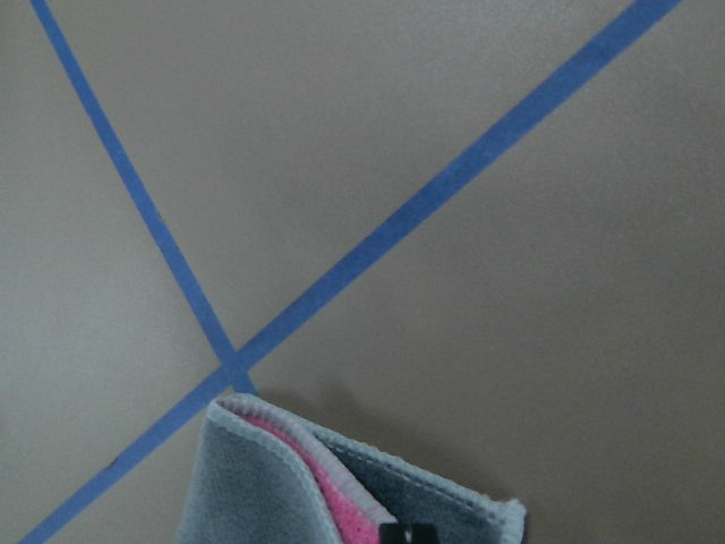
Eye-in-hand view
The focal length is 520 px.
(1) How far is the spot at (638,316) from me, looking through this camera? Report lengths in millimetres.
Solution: 159
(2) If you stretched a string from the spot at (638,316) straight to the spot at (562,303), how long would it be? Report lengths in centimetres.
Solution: 2.2
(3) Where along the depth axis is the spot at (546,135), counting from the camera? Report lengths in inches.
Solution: 6.9
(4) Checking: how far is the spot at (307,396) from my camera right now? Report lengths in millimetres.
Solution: 212
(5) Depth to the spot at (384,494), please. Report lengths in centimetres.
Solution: 18.5
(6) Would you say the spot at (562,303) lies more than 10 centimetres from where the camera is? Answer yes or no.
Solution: yes
